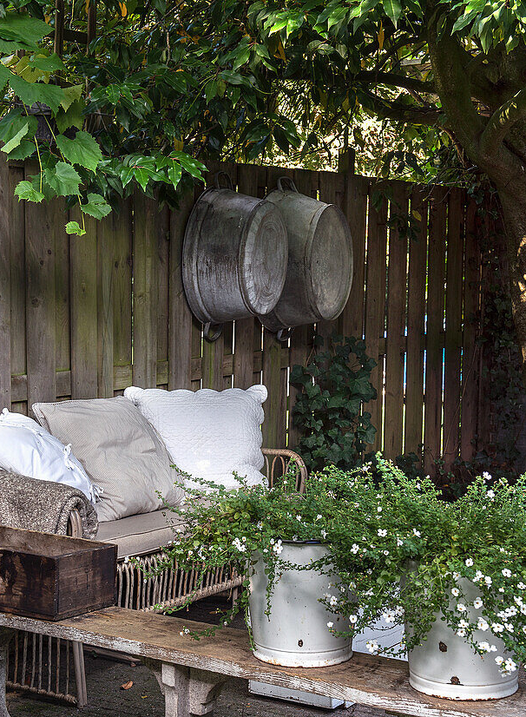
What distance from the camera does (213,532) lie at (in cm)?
216

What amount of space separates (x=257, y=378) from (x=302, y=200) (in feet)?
3.26

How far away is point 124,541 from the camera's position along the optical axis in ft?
10.8

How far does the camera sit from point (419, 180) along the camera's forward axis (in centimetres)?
622

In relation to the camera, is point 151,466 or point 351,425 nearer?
point 151,466

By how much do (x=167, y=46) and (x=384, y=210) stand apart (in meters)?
2.36

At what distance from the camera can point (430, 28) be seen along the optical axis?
3964mm

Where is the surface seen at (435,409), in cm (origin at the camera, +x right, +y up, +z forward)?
(119, -35, 638)

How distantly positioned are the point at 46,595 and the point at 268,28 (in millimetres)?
2138

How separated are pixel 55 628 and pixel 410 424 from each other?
4089 mm

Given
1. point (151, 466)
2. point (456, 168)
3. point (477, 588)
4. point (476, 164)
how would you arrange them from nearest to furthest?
point (477, 588) < point (151, 466) < point (476, 164) < point (456, 168)

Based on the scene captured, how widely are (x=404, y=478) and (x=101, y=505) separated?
5.59 feet

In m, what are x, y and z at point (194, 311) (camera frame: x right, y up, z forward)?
(-0.34, 0.23, 4.61)

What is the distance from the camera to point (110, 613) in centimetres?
249

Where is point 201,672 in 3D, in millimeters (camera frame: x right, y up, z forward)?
(-150, -769, 2266)

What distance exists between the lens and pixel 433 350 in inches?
249

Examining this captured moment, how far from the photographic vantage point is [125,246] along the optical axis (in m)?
4.25

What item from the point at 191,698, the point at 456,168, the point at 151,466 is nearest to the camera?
the point at 191,698

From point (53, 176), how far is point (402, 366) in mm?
3570

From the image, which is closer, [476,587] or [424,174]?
[476,587]

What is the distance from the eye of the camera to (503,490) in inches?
82.5

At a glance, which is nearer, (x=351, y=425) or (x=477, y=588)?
(x=477, y=588)

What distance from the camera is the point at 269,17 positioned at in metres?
3.37
